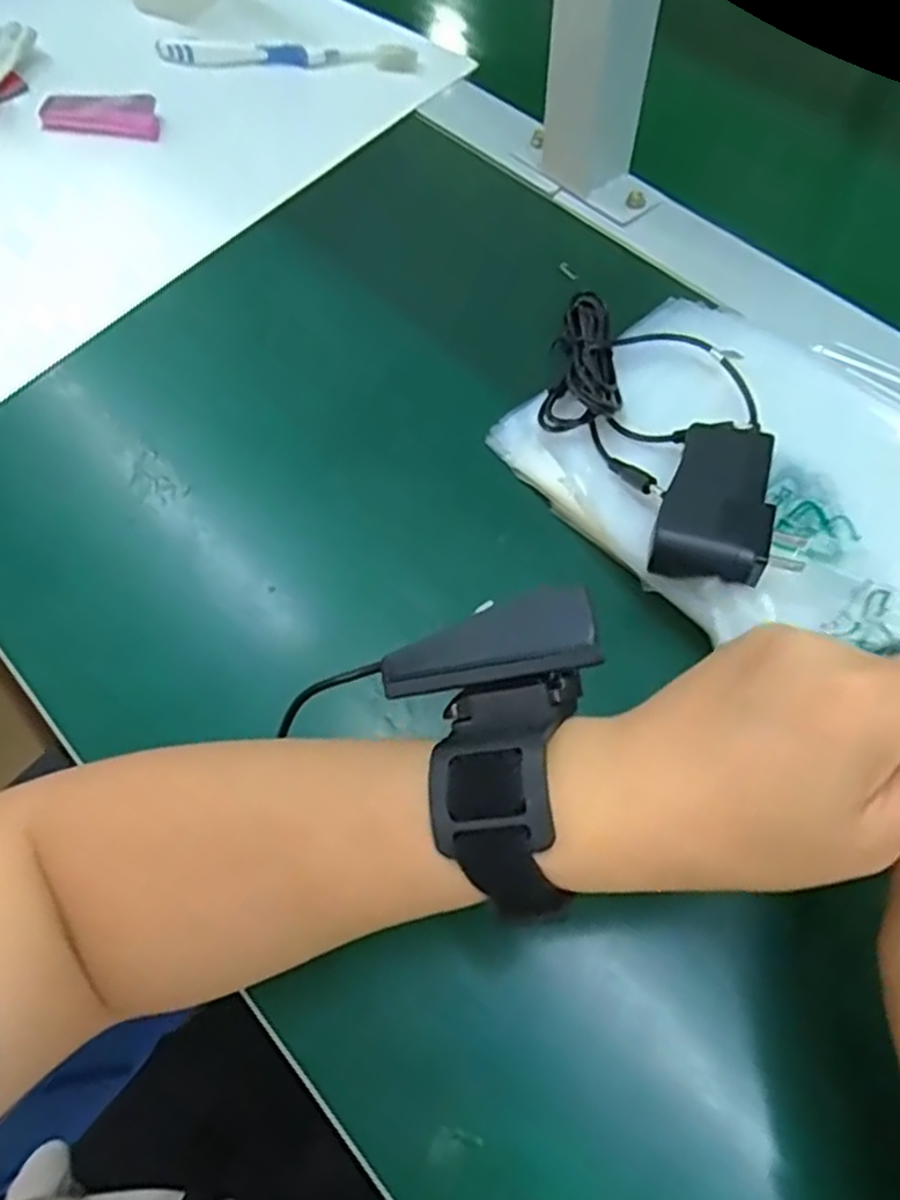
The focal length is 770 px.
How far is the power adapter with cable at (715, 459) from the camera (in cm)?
35.7
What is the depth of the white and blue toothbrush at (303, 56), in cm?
55.1
